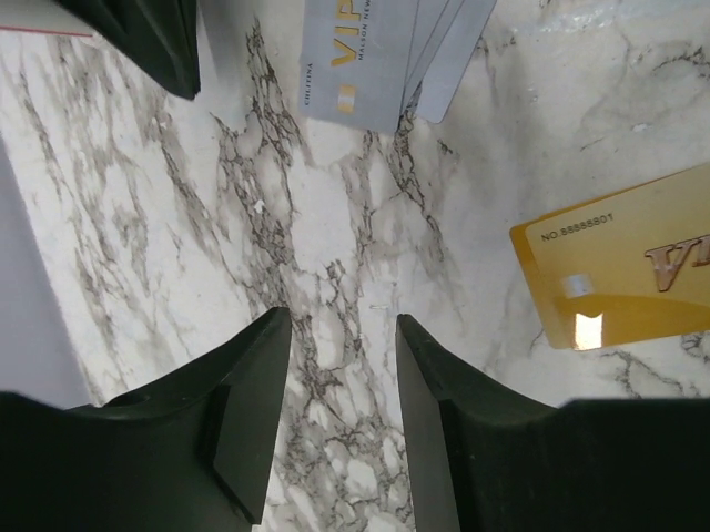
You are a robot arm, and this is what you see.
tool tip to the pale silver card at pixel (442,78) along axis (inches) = 3
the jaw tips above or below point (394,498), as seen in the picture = above
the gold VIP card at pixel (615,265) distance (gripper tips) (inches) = 4
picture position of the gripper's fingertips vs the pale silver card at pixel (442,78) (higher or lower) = lower
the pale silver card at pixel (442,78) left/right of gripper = right
